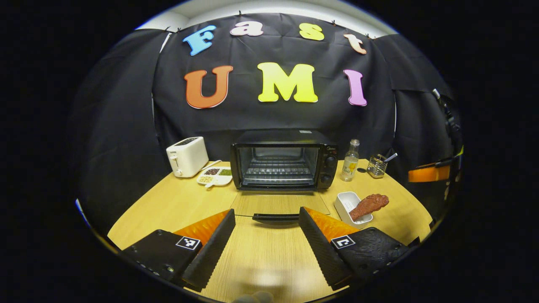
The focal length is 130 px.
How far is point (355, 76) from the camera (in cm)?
57.4
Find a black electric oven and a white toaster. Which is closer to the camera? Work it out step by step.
Black electric oven: at (282, 159), depth ~ 59.1 cm
White toaster: at (187, 155), depth ~ 49.3 cm
Comparison: 49.3 < 59.1
Closer to the camera: white toaster
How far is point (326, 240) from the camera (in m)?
0.072
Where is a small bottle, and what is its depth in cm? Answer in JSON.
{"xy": [350, 160], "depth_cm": 42.8}
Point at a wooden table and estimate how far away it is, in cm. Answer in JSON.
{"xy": [177, 206], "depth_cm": 34.0}
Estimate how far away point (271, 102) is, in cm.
65.1
